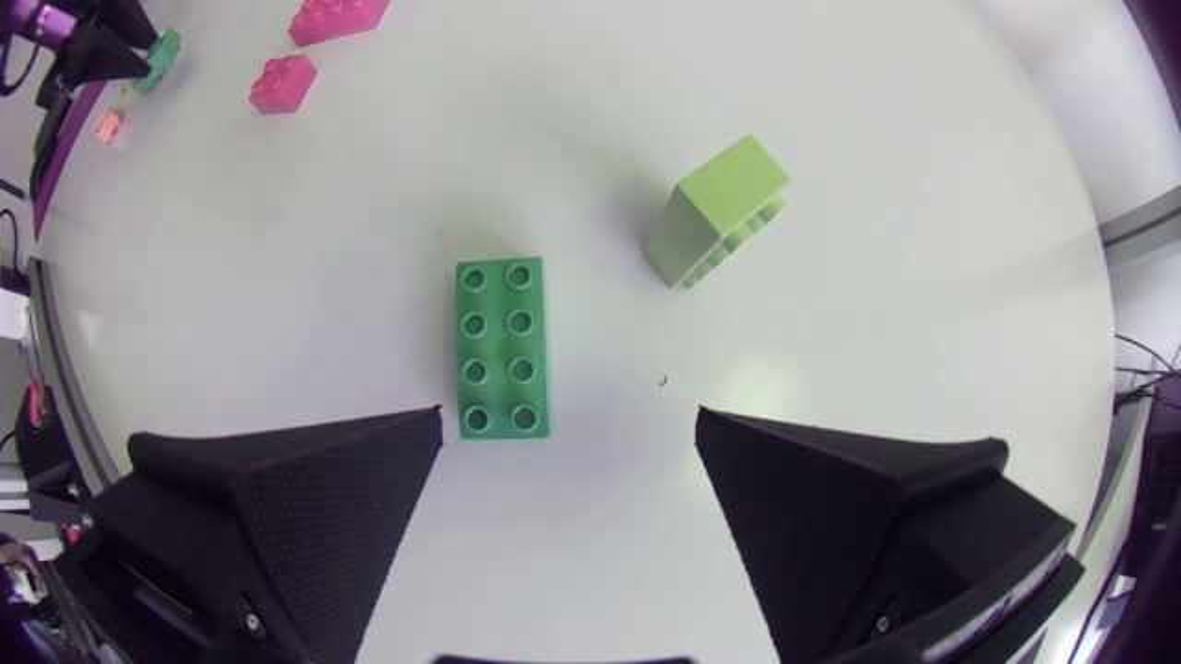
Reading across the image the way English is read, which one comes later, the lime brick @ <718, 213> or the large green brick @ <501, 347>?
=> the lime brick
Suppose someone at the camera is told the large green brick @ <501, 347> is rightward of the lime brick @ <718, 213>. Were they told the truth?
=> no
